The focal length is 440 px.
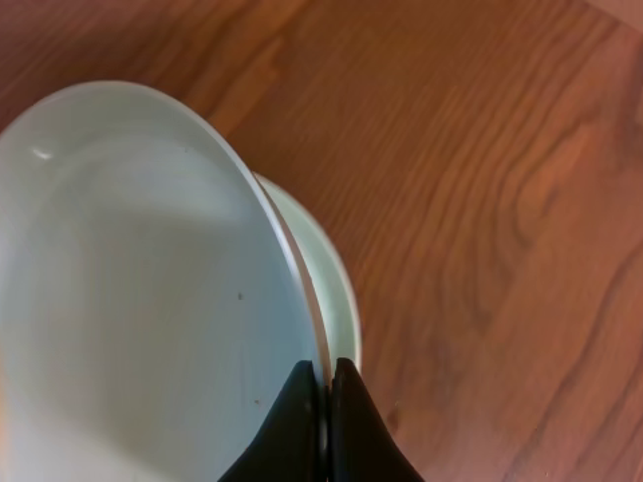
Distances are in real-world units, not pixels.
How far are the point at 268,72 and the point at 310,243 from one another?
0.388ft

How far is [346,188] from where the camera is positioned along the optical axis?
249 millimetres

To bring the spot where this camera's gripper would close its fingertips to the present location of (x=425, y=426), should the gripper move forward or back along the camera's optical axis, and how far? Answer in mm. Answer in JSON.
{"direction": "forward", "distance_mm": 121}

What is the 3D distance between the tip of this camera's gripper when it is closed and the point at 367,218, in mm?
160

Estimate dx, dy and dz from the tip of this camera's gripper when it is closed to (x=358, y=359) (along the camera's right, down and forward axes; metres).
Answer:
(0.019, 0.024, 0.119)

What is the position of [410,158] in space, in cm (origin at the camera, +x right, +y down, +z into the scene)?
(5.3, -4.9, 25.8)

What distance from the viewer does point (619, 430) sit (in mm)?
223

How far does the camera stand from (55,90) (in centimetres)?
25.3

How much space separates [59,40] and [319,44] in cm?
16.0

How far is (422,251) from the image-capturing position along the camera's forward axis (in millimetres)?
242

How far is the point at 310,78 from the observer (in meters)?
0.268

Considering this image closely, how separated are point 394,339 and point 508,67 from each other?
0.194 m

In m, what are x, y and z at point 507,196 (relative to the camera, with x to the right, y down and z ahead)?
(0.109, -0.026, 0.256)

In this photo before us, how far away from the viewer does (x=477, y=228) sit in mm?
249

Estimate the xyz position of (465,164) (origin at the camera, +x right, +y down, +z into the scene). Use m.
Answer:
(0.086, -0.046, 0.260)

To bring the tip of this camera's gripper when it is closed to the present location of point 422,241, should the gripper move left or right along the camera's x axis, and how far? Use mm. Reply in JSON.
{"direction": "right", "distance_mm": 57}

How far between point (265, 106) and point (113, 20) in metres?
0.114

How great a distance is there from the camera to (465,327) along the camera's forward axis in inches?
9.13

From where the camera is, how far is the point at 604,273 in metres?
0.247

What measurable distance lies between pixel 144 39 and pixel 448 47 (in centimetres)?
19.4

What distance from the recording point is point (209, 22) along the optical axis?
0.901 feet

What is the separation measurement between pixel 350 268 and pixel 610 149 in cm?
18.4
